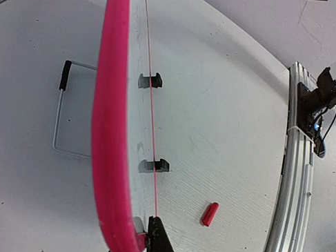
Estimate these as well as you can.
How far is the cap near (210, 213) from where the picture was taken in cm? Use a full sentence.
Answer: The camera sees the cap near (210, 213) at a depth of 35.9 cm.
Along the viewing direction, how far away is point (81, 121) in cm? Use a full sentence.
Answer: Looking through the camera, point (81, 121) is about 33.5 cm away.
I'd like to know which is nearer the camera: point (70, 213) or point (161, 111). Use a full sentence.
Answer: In this photo, of point (70, 213) and point (161, 111), the one closer to the camera is point (70, 213).
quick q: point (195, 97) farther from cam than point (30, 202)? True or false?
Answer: True.
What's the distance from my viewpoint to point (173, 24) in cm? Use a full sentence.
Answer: Point (173, 24) has a depth from the camera of 54.0 cm.
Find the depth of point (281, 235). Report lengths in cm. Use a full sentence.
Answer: The camera sees point (281, 235) at a depth of 39.9 cm.
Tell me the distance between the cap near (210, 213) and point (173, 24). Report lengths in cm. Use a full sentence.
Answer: The straight-line distance between the cap near (210, 213) and point (173, 24) is 43.3 cm.
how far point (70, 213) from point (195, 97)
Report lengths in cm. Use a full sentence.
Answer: The actual distance between point (70, 213) and point (195, 97) is close to 31.1 cm.
